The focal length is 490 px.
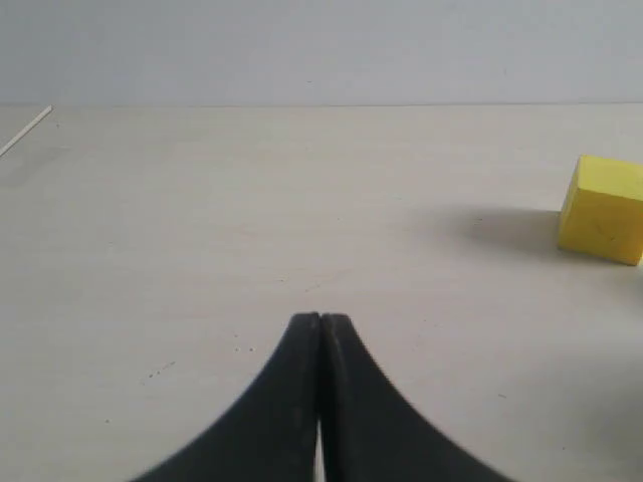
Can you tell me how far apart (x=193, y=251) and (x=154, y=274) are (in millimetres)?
38

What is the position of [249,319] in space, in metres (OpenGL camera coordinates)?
(-0.050, -0.073, -0.358)

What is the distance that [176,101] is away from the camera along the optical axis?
668 mm

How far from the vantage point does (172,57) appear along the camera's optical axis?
24.81 inches

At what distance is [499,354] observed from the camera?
0.330 meters

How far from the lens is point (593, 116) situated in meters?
0.626

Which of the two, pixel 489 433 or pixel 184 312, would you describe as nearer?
pixel 489 433

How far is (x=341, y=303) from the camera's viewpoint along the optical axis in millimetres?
369

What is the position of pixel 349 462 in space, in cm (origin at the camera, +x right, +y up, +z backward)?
(0.4, -3.0, -6.2)

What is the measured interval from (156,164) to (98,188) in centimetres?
6.6

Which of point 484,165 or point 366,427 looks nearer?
point 366,427

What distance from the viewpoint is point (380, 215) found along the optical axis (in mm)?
460

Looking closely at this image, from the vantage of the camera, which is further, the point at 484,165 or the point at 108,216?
the point at 484,165

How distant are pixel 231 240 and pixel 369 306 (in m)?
0.140

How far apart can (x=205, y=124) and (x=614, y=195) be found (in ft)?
1.497

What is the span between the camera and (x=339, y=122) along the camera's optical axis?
628 millimetres

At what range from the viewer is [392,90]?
25.82 inches

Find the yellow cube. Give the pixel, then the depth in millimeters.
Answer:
(603, 210), 385 millimeters
